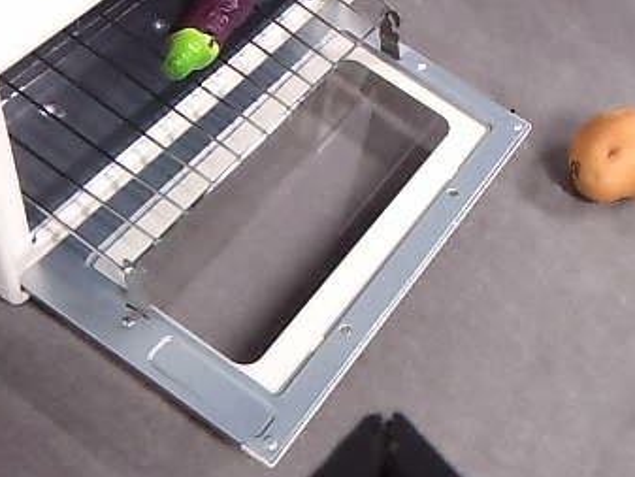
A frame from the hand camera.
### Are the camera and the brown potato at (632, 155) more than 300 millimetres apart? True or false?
True

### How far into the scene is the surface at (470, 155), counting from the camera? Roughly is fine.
Approximately 543 millimetres

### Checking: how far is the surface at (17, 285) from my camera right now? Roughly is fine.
Approximately 452 millimetres

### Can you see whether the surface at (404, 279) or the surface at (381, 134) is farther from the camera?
The surface at (381, 134)

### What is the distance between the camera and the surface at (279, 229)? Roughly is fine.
Approximately 543 millimetres

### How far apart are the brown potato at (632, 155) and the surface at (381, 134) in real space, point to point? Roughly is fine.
Approximately 170 millimetres

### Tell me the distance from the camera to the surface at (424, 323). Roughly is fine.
Approximately 527 millimetres

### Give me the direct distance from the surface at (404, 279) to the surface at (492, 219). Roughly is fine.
Approximately 122 millimetres

